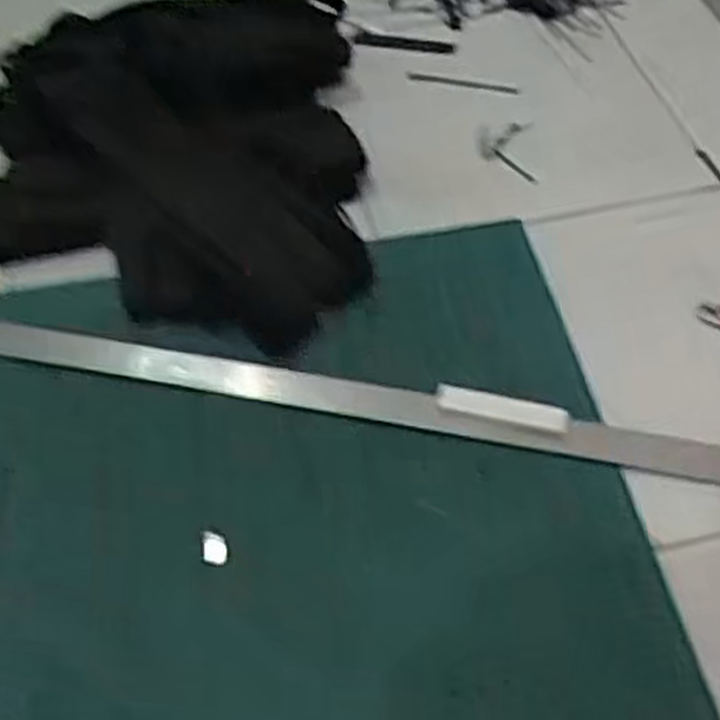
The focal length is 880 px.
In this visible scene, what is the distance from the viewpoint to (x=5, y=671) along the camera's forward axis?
68.5 cm

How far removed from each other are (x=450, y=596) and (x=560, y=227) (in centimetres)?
45.3

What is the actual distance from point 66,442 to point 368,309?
0.325 metres

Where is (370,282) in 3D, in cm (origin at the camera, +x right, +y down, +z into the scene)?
(1.0, -8.0, 91.2)

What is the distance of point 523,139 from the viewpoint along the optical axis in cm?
103.6

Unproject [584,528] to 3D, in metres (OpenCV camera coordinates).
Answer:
(0.194, 0.146, 0.753)

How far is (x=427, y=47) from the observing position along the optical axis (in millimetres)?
1154

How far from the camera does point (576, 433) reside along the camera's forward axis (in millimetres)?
793

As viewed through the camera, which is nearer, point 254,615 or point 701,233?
point 254,615

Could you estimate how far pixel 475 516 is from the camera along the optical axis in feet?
2.506

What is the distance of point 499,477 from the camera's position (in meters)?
0.782

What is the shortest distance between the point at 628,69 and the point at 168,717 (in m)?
0.942

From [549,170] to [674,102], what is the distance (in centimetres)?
21.3

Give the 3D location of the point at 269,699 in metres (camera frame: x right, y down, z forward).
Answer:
(-0.072, 0.269, 0.682)

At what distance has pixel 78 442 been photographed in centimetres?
81.4

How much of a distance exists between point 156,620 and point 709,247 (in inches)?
27.59

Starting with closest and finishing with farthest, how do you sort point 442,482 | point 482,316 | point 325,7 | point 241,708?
point 241,708
point 442,482
point 482,316
point 325,7

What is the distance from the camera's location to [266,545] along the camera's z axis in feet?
2.479

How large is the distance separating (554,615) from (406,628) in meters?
0.122

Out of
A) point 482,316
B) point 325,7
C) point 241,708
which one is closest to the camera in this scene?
point 241,708

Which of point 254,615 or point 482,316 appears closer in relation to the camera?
point 254,615

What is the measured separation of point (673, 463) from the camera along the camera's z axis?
2.551ft
